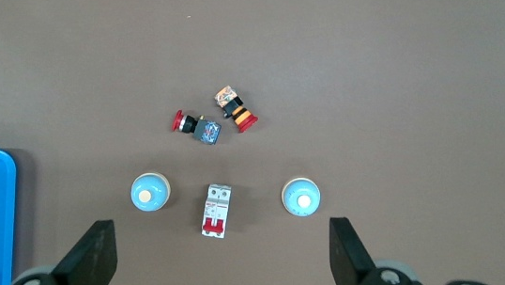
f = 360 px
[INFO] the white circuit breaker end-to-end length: 7.7cm
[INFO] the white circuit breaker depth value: 57.2cm
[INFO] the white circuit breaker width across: 3.5cm
